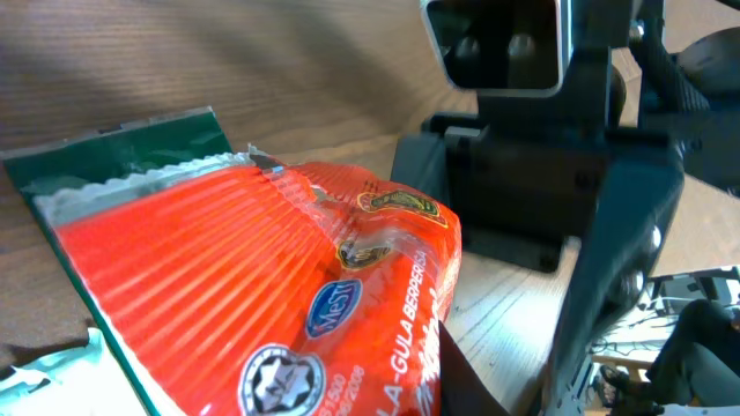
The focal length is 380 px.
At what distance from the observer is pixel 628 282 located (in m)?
0.119

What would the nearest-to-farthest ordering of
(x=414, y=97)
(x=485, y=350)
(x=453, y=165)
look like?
(x=453, y=165) → (x=485, y=350) → (x=414, y=97)

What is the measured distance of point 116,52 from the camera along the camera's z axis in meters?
0.298

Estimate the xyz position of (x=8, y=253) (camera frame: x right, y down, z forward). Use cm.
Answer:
(-22.0, 2.7, 22.4)

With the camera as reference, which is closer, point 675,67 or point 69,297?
point 675,67

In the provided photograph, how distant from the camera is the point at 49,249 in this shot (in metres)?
0.236

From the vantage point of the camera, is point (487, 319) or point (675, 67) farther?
point (487, 319)

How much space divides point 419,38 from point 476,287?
15.52 inches

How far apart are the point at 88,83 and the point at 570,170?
329 mm

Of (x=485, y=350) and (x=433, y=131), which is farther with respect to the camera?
(x=485, y=350)

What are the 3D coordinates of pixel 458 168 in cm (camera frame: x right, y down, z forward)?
(3.8, -1.8, 16.5)

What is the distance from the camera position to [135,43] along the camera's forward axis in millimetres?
310

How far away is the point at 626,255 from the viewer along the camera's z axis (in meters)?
0.109

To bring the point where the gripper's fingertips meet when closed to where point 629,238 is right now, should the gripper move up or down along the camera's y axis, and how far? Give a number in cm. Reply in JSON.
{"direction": "up", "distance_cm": 2.5}

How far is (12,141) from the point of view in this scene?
0.241 meters

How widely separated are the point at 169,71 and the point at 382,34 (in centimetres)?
31.5

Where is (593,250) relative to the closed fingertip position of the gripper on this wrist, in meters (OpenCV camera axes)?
(0.066, -0.021, 0.015)

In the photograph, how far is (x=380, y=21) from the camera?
54.6 cm

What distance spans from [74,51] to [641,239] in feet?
1.214

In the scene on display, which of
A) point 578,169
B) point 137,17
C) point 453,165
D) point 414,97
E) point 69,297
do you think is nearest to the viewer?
point 578,169

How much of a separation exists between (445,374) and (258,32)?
16.38 inches

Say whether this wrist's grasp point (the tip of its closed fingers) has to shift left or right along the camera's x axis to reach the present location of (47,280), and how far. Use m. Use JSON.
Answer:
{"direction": "left", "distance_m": 0.202}

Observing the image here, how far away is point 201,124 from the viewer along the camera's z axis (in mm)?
325

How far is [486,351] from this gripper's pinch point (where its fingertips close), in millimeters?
433

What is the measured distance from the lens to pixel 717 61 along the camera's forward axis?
0.168 metres

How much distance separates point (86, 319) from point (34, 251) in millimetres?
53

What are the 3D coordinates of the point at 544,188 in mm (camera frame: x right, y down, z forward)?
(69, -8, 150)
